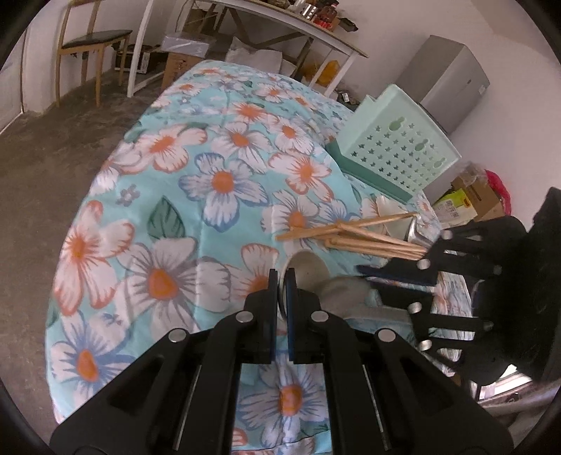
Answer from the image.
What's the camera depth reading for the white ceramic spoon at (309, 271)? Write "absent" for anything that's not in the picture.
It's roughly 13.9 centimeters from the lens.
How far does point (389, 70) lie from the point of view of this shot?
171.2 centimeters or so.
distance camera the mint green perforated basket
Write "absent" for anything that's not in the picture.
Depth: 25.4 centimeters.
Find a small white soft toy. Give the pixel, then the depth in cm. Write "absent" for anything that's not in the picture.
absent
